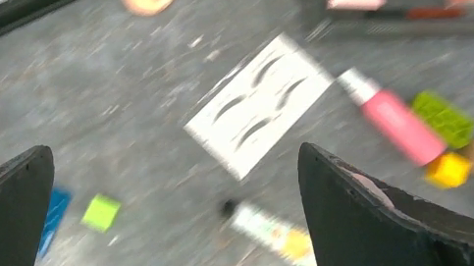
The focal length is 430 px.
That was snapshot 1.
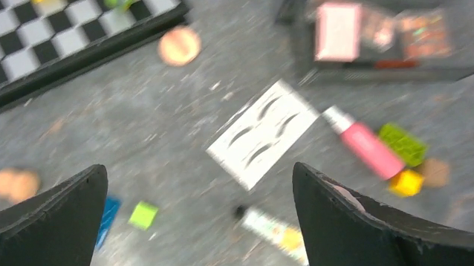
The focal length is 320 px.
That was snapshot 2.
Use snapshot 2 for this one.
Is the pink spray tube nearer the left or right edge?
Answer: right
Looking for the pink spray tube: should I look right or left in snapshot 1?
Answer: right
